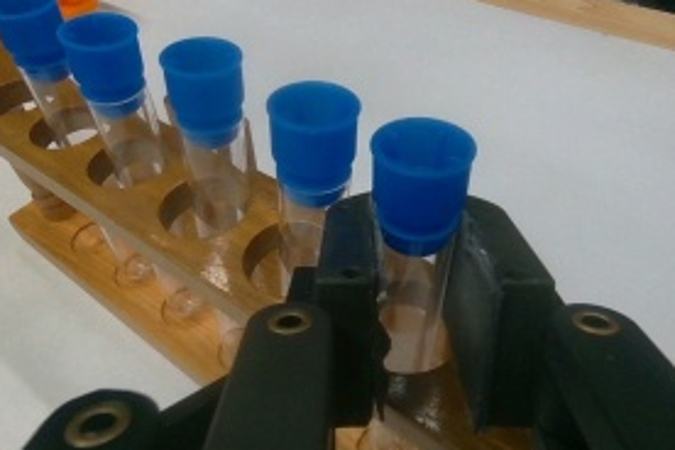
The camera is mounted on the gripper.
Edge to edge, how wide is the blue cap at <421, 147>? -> About 1.3 cm.
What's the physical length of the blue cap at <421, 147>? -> About 2.1 cm.
